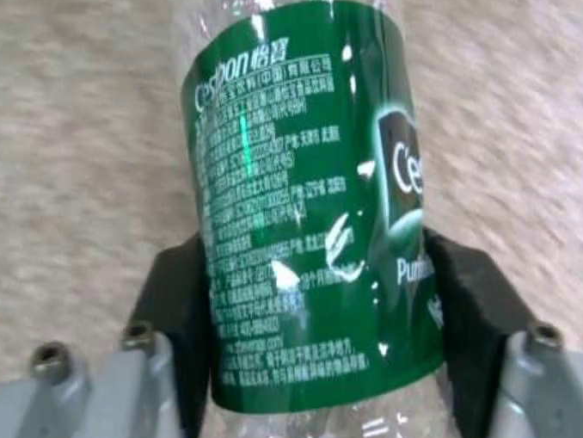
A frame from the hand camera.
What is the depth value of the spot at <289, 36>? A rough figure will do.
9 cm

Please determine how far apart the spot at <175, 312> and the spot at <230, 230> are. A rough figure will do.
2 cm

dist the spot at <261, 219> to the spot at <289, 36>? A rough figure will do.
3 cm

Give the depth of the spot at <316, 231> relative to the camera. A rough figure will do.
9 cm

What's the 3D distance the spot at <359, 329> to the spot at <316, 231>? A rough figure will do.
2 cm

Compute the depth of the spot at <230, 230> in camera coordinates. A rough figure will do.
9 cm

For this image, determine the depth of the spot at <261, 219>. A rough figure will do.
9 cm

Say the depth of the spot at <175, 312>. A rough figure will do.
9 cm

